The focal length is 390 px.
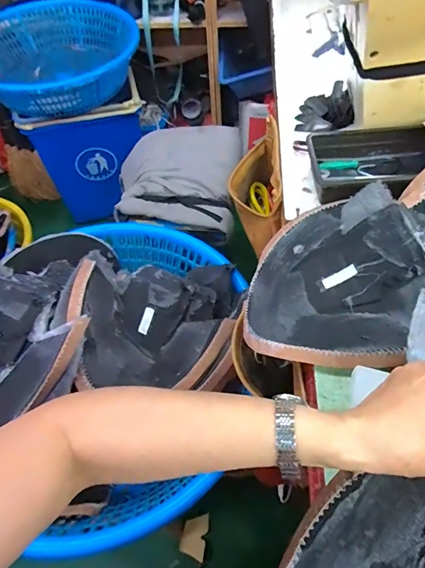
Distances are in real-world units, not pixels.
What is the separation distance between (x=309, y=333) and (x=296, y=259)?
0.106 meters

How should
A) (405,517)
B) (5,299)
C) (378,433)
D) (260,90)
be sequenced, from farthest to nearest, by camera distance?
(260,90)
(5,299)
(405,517)
(378,433)

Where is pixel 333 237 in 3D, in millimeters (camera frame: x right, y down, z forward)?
(159, -61, 503)

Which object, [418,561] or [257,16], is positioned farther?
[257,16]

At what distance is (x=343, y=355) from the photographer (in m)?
0.416

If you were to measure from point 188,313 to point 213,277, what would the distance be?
95 mm

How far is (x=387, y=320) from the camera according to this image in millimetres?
434

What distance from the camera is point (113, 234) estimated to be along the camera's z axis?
81.4cm

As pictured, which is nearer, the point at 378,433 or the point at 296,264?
the point at 378,433

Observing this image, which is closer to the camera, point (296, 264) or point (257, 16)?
point (296, 264)

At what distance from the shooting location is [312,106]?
73.3cm

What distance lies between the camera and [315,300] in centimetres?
46.3

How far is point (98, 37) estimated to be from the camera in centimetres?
138.0

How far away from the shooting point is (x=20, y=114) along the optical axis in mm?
1225

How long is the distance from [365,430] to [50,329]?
16.10 inches

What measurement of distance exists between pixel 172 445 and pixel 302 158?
54.3 cm

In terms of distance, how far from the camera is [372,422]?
10.17 inches

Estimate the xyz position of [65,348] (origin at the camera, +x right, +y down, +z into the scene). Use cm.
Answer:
(-17.8, 7.6, 49.0)

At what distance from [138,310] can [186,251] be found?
22.3 cm

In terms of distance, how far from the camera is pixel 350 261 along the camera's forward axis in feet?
1.525

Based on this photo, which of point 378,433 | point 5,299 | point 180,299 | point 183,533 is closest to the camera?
point 378,433

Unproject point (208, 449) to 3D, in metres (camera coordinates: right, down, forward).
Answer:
(-0.002, 0.113, 0.274)

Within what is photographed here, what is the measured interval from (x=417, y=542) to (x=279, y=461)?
0.112 meters
